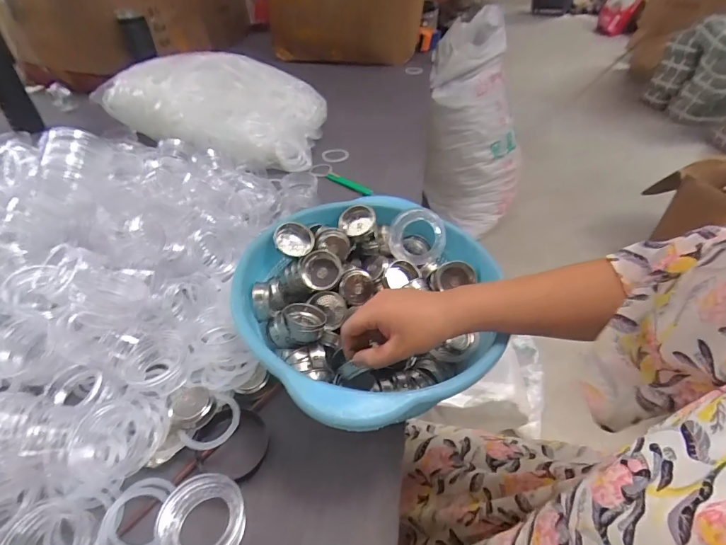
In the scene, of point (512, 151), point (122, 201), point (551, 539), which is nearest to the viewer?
point (551, 539)

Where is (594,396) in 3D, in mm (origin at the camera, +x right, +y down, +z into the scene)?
(191, 102, 328)

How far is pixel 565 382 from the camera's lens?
1.12 metres

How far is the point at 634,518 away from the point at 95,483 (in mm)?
425

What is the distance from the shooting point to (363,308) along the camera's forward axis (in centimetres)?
35.8

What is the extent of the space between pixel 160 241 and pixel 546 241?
5.647 ft

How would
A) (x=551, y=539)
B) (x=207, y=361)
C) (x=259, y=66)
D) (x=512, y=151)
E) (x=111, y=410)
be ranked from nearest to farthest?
(x=551, y=539) → (x=111, y=410) → (x=207, y=361) → (x=259, y=66) → (x=512, y=151)

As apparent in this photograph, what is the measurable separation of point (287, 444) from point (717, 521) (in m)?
0.33

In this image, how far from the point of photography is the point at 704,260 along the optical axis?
28.6 centimetres

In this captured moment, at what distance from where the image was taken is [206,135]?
80.1cm

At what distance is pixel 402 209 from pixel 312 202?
0.22 m

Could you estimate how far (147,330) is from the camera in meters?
0.45

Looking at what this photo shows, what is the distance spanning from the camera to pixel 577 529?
25.6cm

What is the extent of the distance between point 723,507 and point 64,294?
563mm

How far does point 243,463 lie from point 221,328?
0.17 meters

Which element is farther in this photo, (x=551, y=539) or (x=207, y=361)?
(x=207, y=361)

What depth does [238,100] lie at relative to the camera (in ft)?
2.65

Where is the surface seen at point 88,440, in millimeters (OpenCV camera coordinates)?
(-255, 156, 369)

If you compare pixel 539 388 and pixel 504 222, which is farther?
pixel 504 222

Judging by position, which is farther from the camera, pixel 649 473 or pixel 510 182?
pixel 510 182

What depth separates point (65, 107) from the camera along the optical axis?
46.16 inches

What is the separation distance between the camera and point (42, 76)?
1.20 m

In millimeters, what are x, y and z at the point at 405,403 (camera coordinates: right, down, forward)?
(34, 106, 320)
